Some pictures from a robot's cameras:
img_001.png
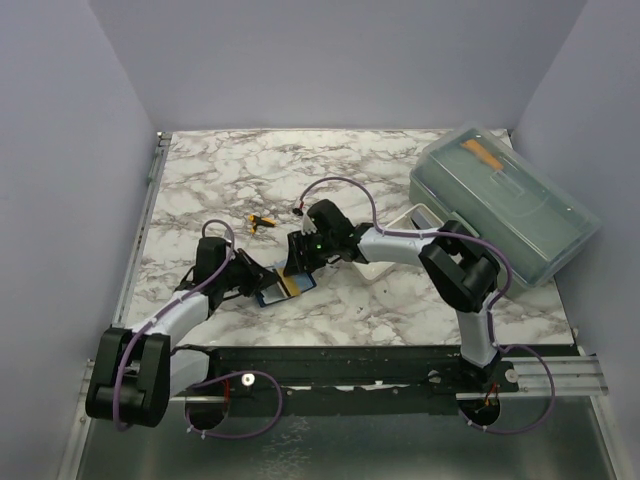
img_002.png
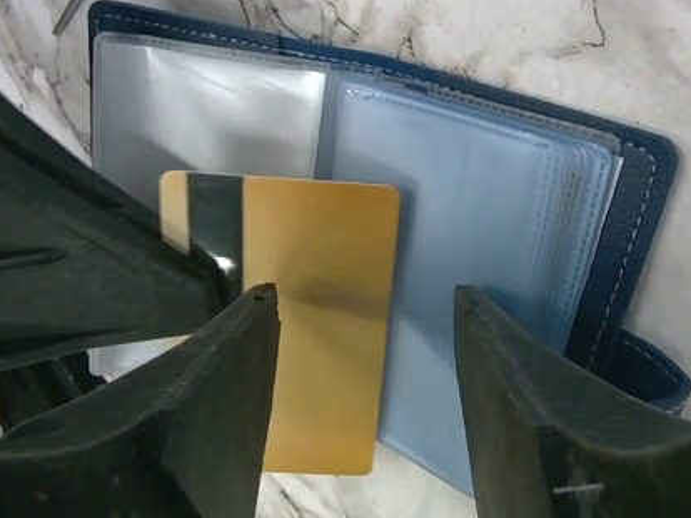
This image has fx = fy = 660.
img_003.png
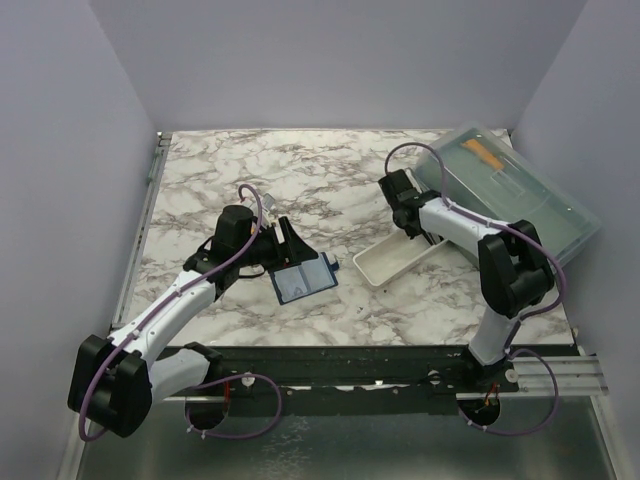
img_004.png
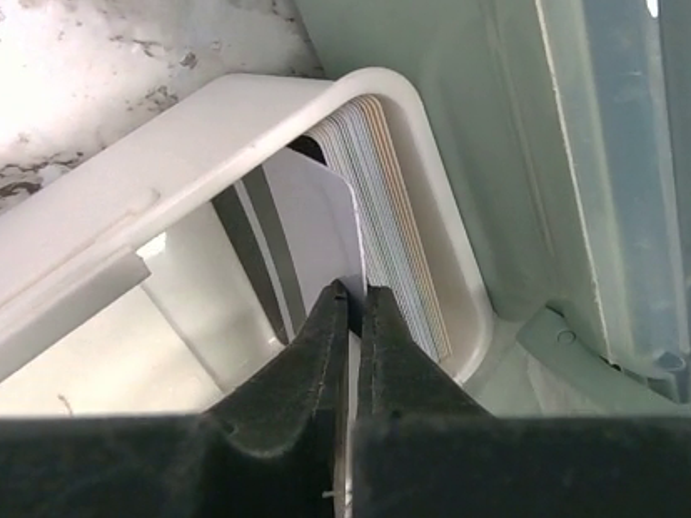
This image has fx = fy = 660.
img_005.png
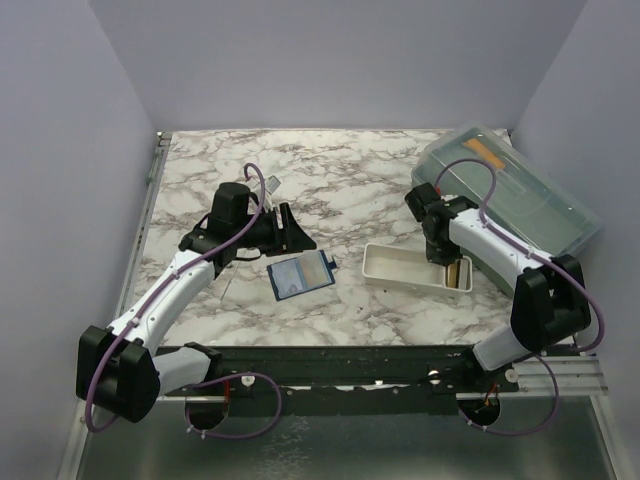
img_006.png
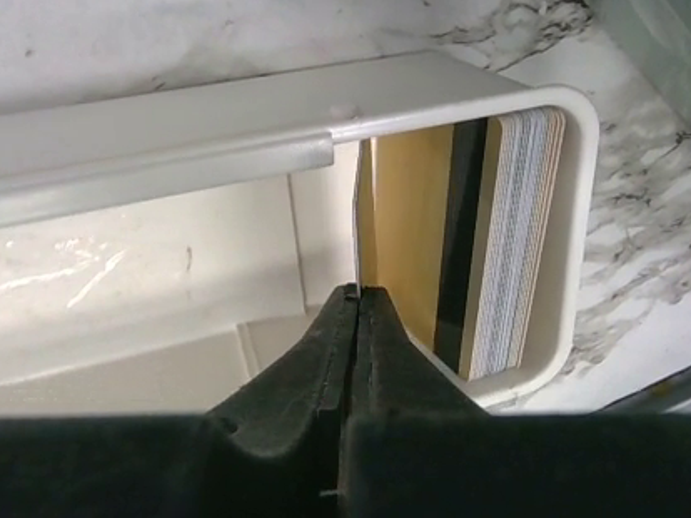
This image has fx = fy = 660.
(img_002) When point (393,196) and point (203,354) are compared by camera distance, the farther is point (393,196).
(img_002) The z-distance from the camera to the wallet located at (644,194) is 12.4 centimeters.
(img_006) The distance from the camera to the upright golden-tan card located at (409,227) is 20.5 centimeters.
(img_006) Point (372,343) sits 10.7 centimeters from the camera.
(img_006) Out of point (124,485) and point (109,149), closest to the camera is point (124,485).
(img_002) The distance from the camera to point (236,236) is 15.5 centimeters.
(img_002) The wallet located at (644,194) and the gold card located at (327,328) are 7.9 centimeters apart.
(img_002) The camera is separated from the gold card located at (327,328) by 16.1 centimeters.
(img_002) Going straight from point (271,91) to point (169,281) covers 4.9 centimeters.
